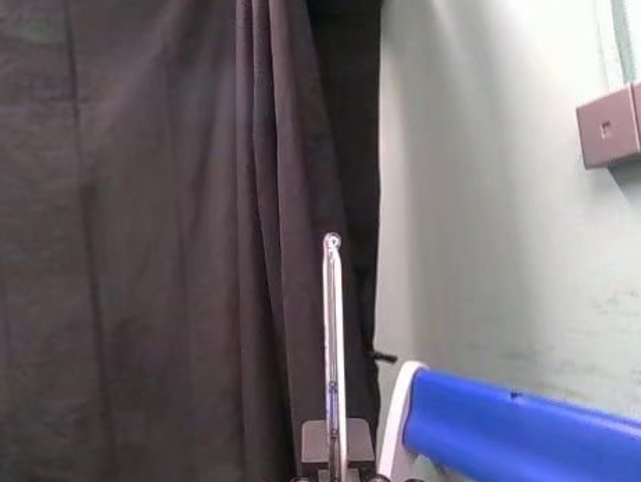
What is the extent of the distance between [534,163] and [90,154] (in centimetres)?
87.3

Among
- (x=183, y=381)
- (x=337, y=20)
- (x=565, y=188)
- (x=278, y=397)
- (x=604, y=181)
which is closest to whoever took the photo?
(x=604, y=181)

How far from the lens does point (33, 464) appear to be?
3.539ft

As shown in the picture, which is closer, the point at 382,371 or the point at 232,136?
the point at 232,136

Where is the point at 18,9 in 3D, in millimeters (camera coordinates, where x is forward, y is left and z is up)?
(1146, 652, 501)

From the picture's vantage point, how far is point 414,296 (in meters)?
1.258

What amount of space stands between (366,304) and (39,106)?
2.685 feet

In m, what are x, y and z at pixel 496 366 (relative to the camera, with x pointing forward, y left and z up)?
(1.004, -0.319, -0.228)

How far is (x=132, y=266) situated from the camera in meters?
1.142

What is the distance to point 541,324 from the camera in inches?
35.21

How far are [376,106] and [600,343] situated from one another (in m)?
0.698

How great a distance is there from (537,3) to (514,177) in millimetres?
274

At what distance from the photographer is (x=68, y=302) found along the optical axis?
3.657 feet

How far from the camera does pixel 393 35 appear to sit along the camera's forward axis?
1.276 meters

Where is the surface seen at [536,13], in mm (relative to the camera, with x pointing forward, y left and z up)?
(865, -339, 359)

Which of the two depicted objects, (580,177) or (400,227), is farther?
(400,227)

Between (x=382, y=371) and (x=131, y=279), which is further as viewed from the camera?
(x=382, y=371)

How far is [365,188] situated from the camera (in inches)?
47.85

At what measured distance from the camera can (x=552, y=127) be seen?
2.783 feet

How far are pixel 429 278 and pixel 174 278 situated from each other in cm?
54.9

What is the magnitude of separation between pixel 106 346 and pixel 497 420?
3.038 feet

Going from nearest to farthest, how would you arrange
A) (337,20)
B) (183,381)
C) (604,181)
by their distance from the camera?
1. (604,181)
2. (183,381)
3. (337,20)

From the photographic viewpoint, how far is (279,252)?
974mm
